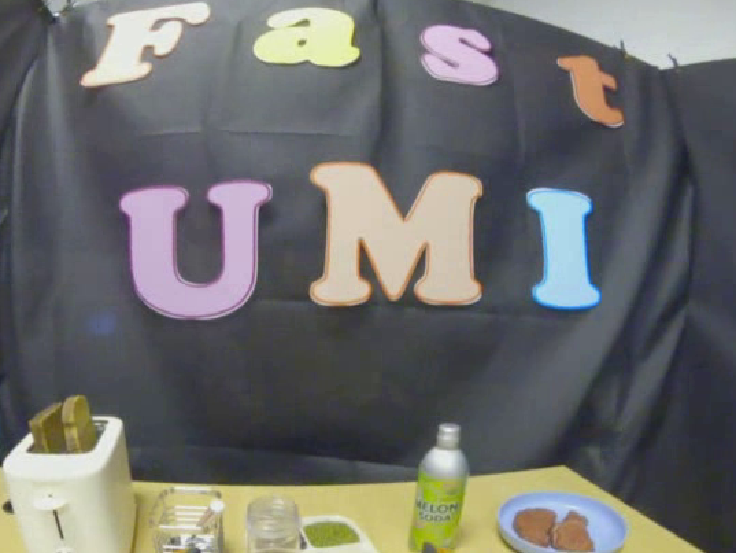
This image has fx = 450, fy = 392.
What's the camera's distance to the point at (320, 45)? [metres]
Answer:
About 0.928 m from the camera.
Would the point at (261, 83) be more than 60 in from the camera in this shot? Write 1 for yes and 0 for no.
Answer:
0
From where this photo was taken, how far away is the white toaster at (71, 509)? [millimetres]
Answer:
Depth: 317 mm.
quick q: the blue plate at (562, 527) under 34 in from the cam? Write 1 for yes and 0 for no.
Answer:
1
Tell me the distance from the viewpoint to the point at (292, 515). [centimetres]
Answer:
It's about 27.2 cm away.
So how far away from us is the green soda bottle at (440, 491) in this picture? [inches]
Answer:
Around 17.4 in.
